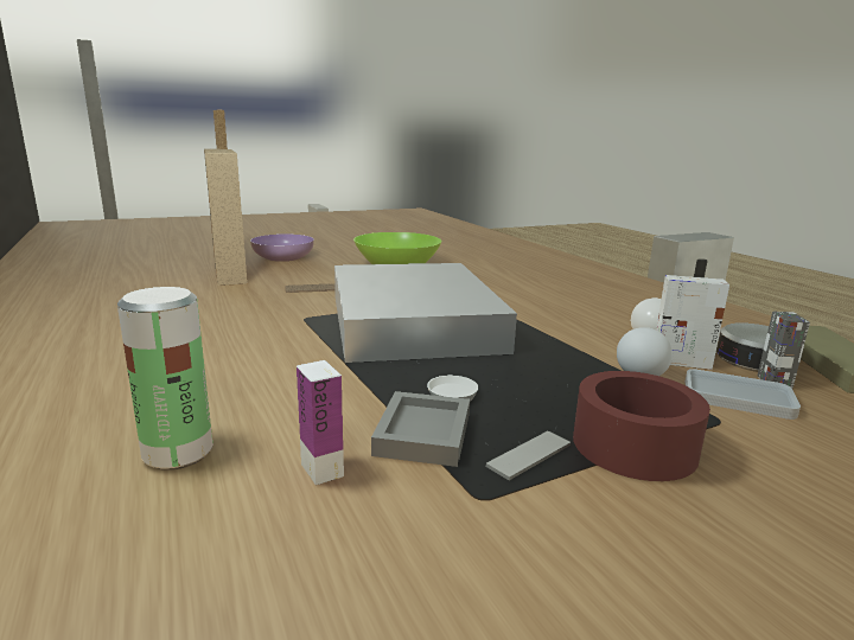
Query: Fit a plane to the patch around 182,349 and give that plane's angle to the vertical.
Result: 0°
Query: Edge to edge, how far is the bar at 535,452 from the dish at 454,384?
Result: 0.08 meters
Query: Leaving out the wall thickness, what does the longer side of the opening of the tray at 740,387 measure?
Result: 0.09 meters
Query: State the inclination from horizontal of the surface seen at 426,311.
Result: 1°
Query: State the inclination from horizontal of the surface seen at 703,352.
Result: 90°
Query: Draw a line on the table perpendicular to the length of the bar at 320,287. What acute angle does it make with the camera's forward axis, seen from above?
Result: 14°
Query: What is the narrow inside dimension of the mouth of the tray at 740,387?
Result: 0.06 meters
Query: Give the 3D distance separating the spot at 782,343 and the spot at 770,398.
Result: 0.06 meters
